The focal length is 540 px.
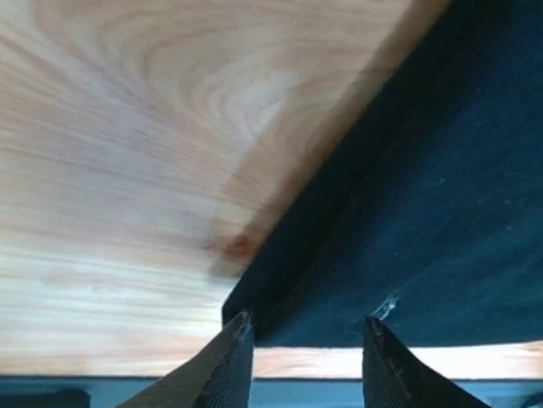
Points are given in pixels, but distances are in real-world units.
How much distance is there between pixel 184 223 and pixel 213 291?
4.4 centimetres

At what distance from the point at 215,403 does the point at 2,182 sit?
6.5 cm

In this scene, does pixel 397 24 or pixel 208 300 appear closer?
pixel 397 24

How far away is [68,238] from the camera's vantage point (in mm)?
136

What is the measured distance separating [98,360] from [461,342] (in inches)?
5.91

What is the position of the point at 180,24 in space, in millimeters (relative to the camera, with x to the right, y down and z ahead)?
(-14, -28, 89)

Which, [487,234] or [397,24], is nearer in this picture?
[397,24]

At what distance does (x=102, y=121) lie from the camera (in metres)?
0.10

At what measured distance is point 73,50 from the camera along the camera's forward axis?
0.09 meters

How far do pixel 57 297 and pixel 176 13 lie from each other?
0.10m

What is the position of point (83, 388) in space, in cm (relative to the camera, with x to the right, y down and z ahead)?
(-8.3, 8.1, 23.5)

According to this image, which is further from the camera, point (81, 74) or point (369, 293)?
point (369, 293)

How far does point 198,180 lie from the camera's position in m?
0.12

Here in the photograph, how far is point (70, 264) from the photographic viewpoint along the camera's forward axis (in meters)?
0.15

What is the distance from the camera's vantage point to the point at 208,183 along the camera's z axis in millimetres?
126

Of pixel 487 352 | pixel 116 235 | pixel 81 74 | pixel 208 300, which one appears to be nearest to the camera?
pixel 81 74

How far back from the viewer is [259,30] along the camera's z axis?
3.63 inches

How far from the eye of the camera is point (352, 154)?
122 mm

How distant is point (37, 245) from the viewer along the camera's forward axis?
5.35 inches

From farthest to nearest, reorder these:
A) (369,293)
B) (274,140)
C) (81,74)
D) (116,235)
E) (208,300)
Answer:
(208,300) > (369,293) > (116,235) > (274,140) > (81,74)

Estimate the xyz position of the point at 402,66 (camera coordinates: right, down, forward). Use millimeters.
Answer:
(25, -26, 103)

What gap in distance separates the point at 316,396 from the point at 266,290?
0.18 m

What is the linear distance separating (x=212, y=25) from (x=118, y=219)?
0.06m
